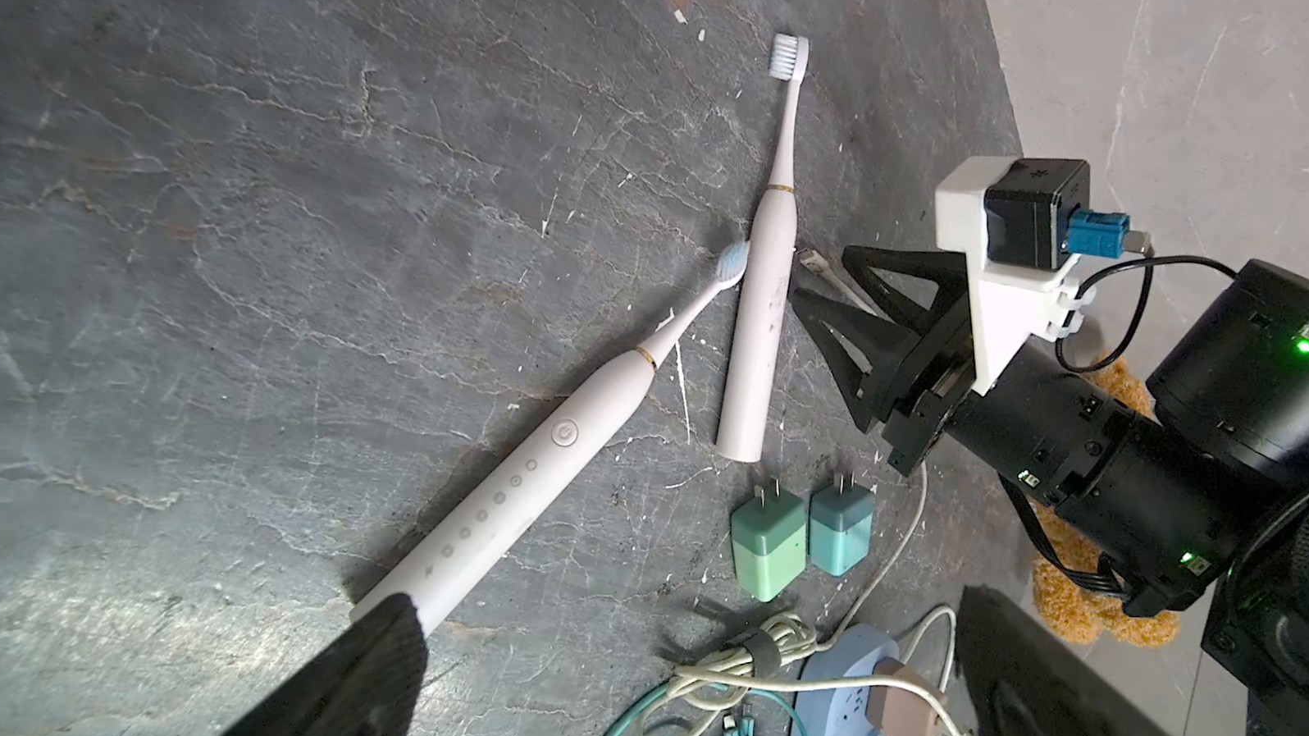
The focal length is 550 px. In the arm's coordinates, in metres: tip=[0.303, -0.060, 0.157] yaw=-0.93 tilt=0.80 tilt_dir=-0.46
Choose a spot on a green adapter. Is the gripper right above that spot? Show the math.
Green adapter: pixel (769, 518)
Spot straight below the gripper: (426, 426)
Gap right in the image: about 0.170 m
Gap up in the image: about -0.083 m
Image right, in the arm's axes = (cos(yaw), sin(yaw)) = (cos(-0.93), sin(-0.93)) = (0.598, -0.802)
Image up, in the arm's axes = (-sin(yaw), cos(yaw)) = (0.802, 0.598)
Move = gap right * image right + gap up * image up = 0.170 * (0.598, -0.802) + (-0.083) * (0.802, 0.598) = (0.035, -0.186) m
Goal = tip + move = (0.303, -0.060) + (0.035, -0.186) = (0.338, -0.246) m
Distance to move = sqrt(0.035^2 + (-0.186)^2) = 0.189 m
Lined up (within 0.02 m)? 0.189 >= 0.02, so no
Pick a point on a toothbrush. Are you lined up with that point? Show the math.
Toothbrush: pixel (490, 518)
Spot straight below the gripper: (426, 426)
Gap right in the image: about 0.014 m
Gap up in the image: about -0.030 m
Image right, in the arm's axes = (cos(yaw), sin(yaw)) = (cos(-0.93), sin(-0.93)) = (0.598, -0.802)
Image up, in the arm's axes = (-sin(yaw), cos(yaw)) = (0.802, 0.598)
Move = gap right * image right + gap up * image up = 0.014 * (0.598, -0.802) + (-0.030) * (0.802, 0.598) = (-0.016, -0.029) m
Goal = tip + move = (0.303, -0.060) + (-0.016, -0.029) = (0.287, -0.089) m
Distance to move = sqrt((-0.016)^2 + (-0.029)^2) = 0.033 m
Lined up (within 0.02 m)? 0.033 >= 0.02, so no
